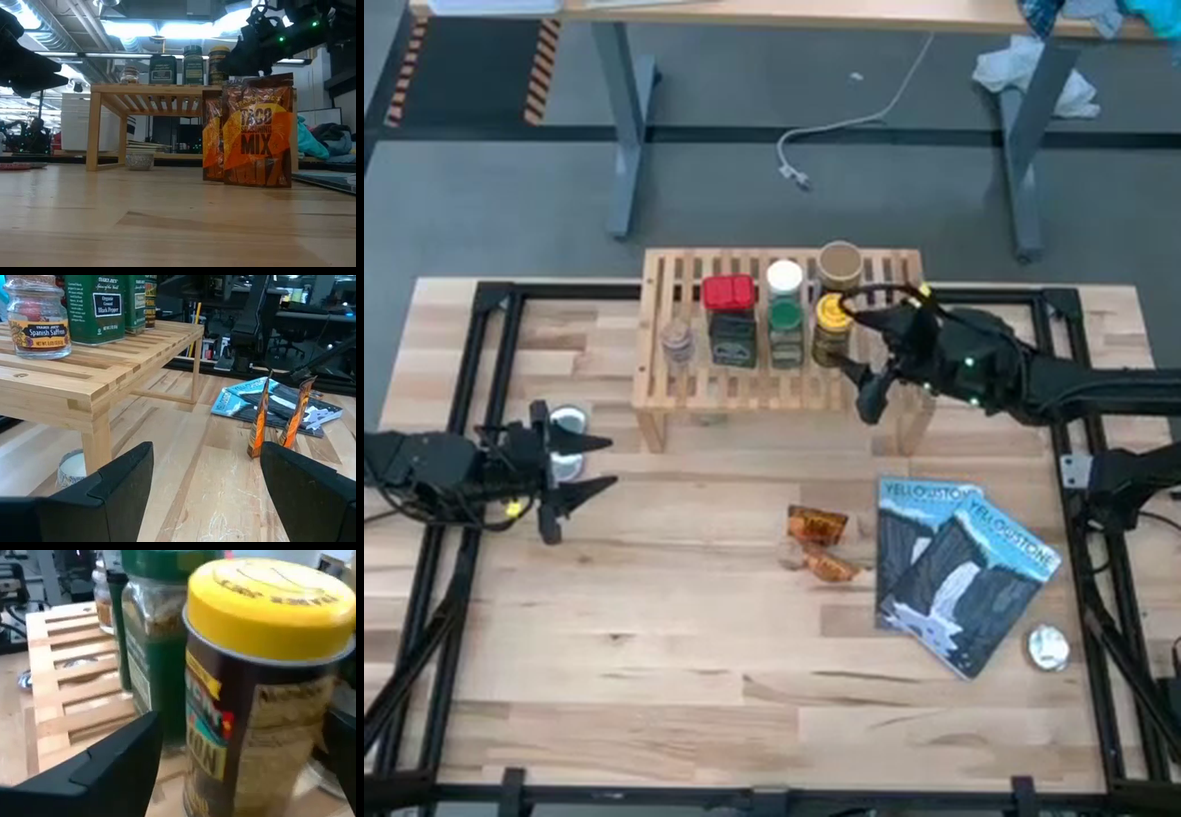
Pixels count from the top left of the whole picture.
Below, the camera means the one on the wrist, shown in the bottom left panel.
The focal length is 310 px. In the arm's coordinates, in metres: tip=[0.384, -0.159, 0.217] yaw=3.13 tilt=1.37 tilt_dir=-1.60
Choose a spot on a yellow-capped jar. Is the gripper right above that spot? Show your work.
Yellow-capped jar: pixel (266, 695)
Spot straight below the gripper: (246, 727)
Offset right in the picture ≈ 0.001 m
Offset up in the picture ≈ -0.017 m (measured in the arm's xy plane; from this camera angle, the point appears above the landing spot)
Picture right, in the arm's axes = (cos(yaw), sin(yaw)) = (cos(3.13), sin(3.13)) = (-1.000, 0.012)
Picture up, in the arm's axes = (-sin(yaw), cos(yaw)) = (-0.012, -1.000)
Move = offset right * picture right + offset up * picture up = 0.001 * (-1.000, 0.012) + (-0.017) * (-0.012, -1.000) = (-0.001, 0.017) m
Target = tip + move = (0.384, -0.159) + (-0.001, 0.017) = (0.383, -0.142) m
Distance to move = sqrt((-0.001)^2 + 0.017^2) = 0.017 m
Lined up (within 0.02 m)? 0.017 < 0.02, so yes
